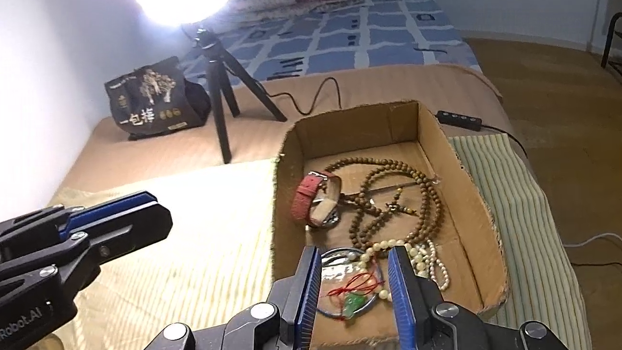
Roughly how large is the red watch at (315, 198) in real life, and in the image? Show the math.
Physical size ≈ 5.7 cm
Edges: (312, 226), (319, 171)
Size in the image = √((319 - 312)² + (226 - 171)²) = 55 px
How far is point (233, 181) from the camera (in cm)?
38.5
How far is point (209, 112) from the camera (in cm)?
53.9
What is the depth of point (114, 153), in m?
0.51
